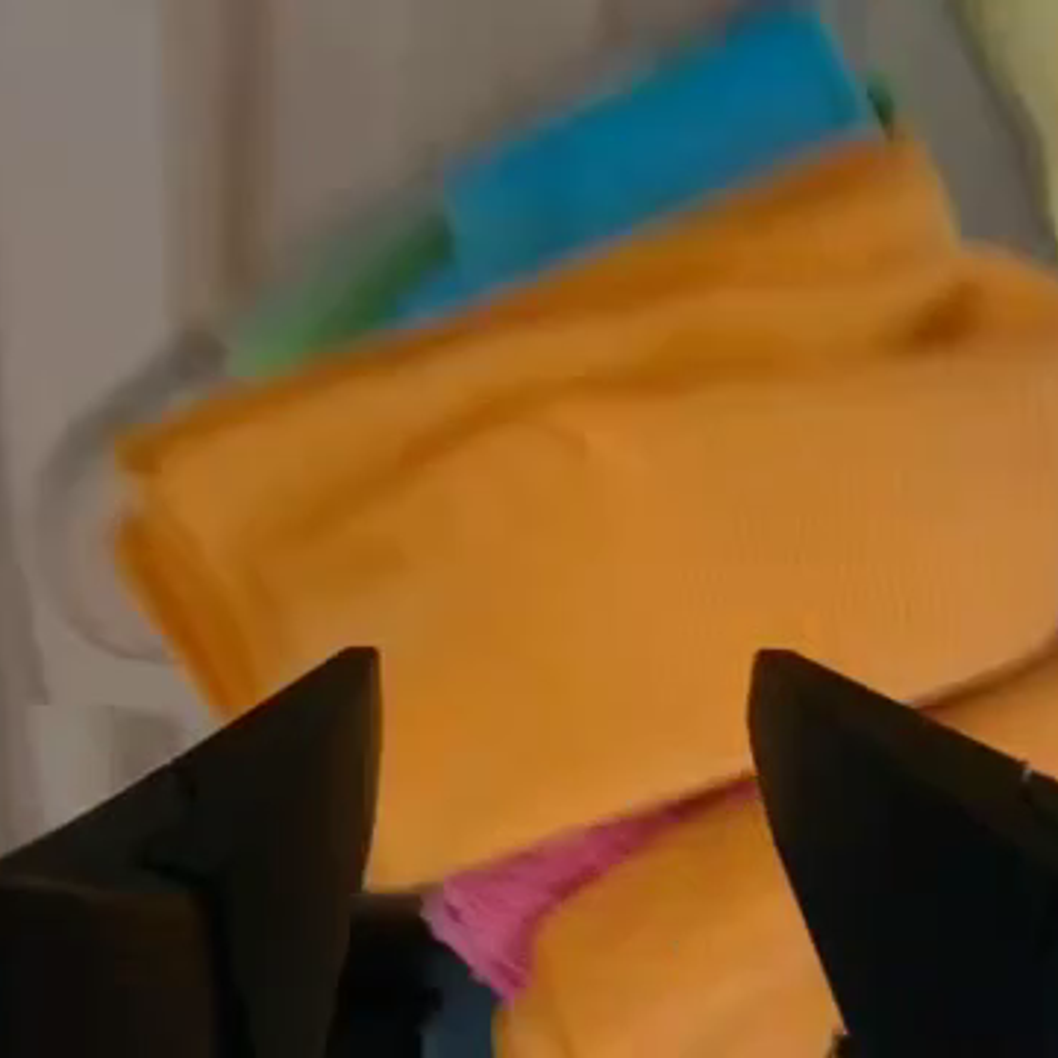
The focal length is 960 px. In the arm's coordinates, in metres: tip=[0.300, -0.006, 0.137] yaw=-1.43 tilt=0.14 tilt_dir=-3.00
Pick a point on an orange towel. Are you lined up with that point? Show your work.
Orange towel: at (742, 445)
Where the gripper would land: (552, 435)
Offset right in the image: about 0.036 m
Offset up in the image: about -0.002 m
Image right, in the arm's axes = (cos(yaw), sin(yaw)) = (cos(-1.43), sin(-1.43)) = (0.140, -0.990)
Image up, in the arm's axes = (-sin(yaw), cos(yaw)) = (0.990, 0.140)
Move = offset right * image right + offset up * image up = 0.036 * (0.140, -0.990) + (-0.002) * (0.990, 0.140) = (0.003, -0.036) m
New position = tip + move = (0.300, -0.006) + (0.003, -0.036) = (0.303, -0.042) m
Length of the move = sqrt(0.003^2 + (-0.036)^2) = 0.036 m
Lined up (within 0.02 m)? 0.036 >= 0.02, so no
